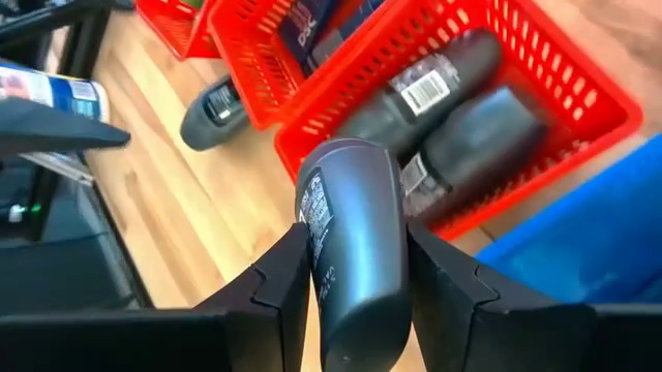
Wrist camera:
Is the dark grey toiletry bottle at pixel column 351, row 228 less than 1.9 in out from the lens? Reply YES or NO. NO.
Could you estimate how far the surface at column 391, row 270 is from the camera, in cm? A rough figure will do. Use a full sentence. The depth of the surface at column 391, row 270 is 8 cm.
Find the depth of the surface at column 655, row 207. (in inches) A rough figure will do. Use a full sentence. From where the picture was taken, the surface at column 655, row 207 is about 6 in away.
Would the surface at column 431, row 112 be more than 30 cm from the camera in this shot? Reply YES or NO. NO.
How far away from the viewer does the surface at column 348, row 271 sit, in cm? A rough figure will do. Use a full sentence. The camera sees the surface at column 348, row 271 at a depth of 8 cm.
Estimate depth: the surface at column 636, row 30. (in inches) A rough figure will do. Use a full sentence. From the viewpoint of this photo, the surface at column 636, row 30 is 6 in away.
